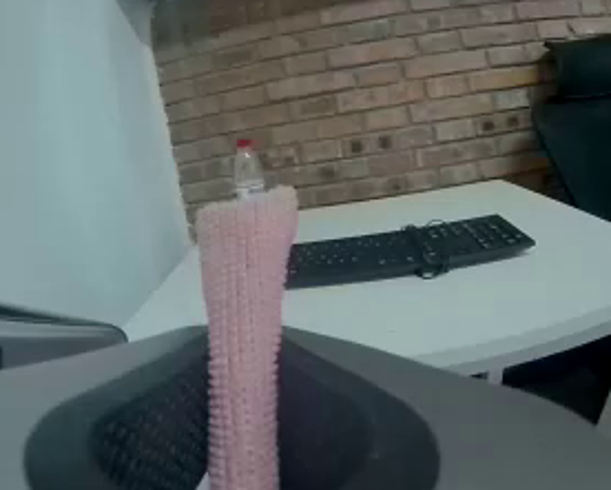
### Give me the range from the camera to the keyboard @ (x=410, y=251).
52.2 cm

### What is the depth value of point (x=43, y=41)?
50.3 cm

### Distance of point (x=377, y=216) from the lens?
77.7 cm

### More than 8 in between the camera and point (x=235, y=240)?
no

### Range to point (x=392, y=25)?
74.8 cm

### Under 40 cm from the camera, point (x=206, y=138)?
no

